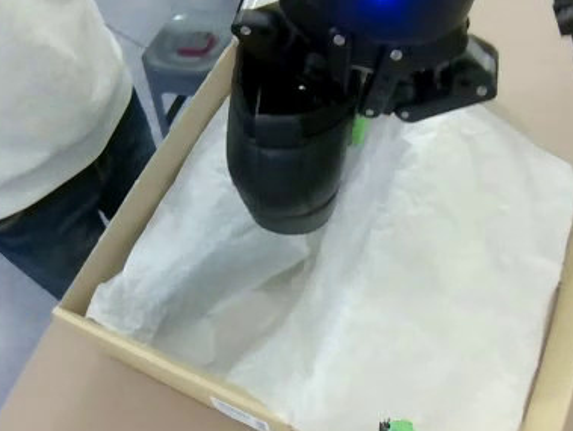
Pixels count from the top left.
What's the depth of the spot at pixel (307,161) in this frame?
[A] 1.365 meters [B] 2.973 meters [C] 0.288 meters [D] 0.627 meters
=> [C]
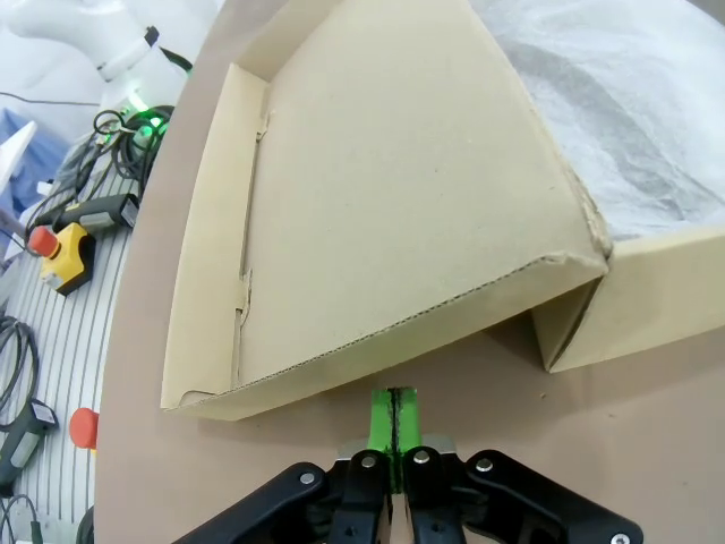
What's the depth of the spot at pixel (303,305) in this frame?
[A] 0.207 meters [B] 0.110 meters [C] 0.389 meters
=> [A]
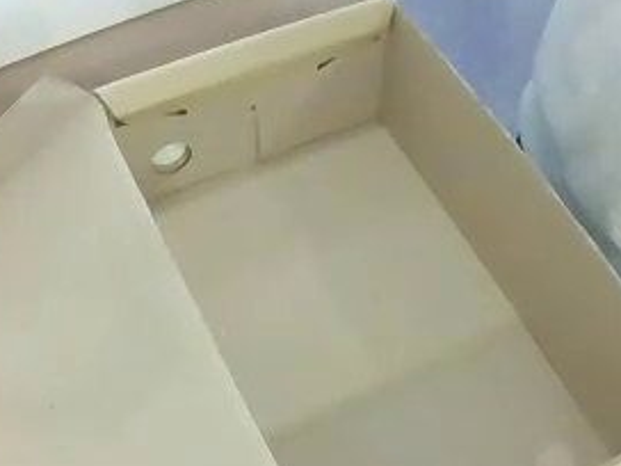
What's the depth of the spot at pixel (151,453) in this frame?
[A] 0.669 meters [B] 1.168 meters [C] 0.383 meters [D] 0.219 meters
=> [C]
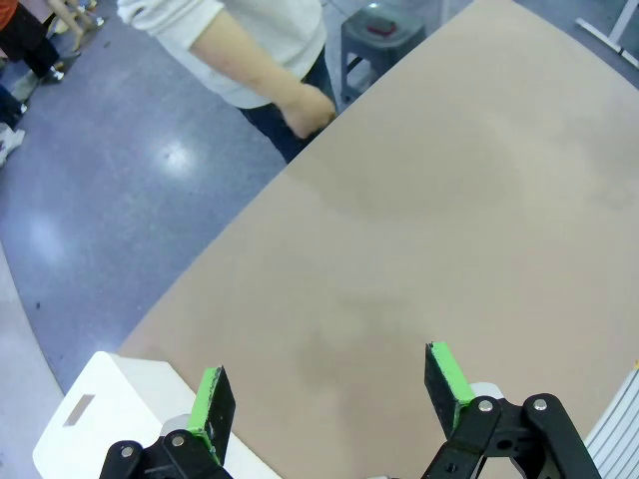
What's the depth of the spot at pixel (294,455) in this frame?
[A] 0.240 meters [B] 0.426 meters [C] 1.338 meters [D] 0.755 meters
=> [B]
